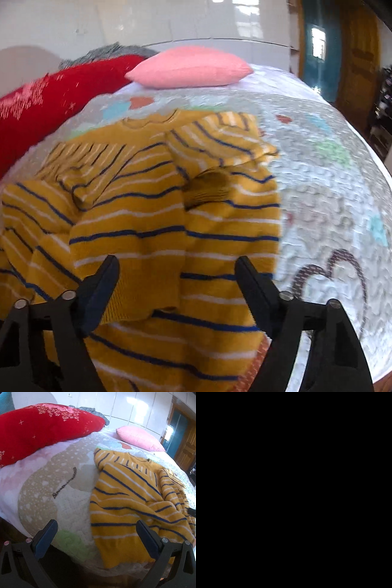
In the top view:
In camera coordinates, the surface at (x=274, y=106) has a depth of 0.414 meters.
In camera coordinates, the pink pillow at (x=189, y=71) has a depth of 0.484 meters.
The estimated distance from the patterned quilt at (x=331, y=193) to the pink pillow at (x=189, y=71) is 0.513 meters.
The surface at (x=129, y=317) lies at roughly 0.120 meters from the camera.
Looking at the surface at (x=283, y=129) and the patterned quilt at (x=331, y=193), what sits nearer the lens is the patterned quilt at (x=331, y=193).
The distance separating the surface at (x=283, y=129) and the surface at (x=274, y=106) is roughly 0.135 meters.
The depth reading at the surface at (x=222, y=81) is 0.498 meters.
